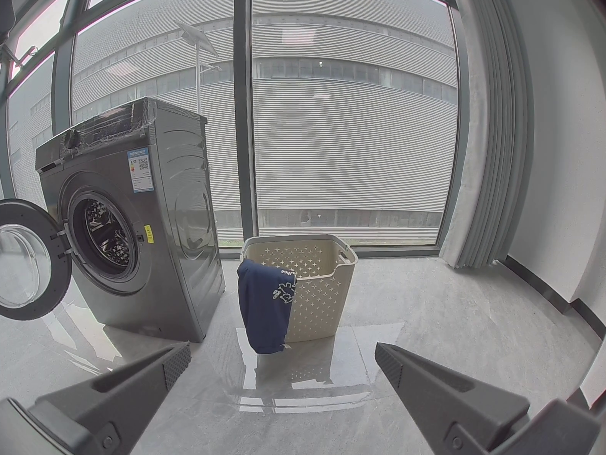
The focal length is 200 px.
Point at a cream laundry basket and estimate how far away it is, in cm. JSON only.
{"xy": [328, 280], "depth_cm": 59.7}
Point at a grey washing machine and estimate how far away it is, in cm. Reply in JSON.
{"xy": [139, 220], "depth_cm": 48.4}
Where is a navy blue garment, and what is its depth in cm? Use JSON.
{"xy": [263, 303], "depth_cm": 54.9}
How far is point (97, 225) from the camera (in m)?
0.737
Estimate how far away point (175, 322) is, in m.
0.650
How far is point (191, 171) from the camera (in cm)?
63.1
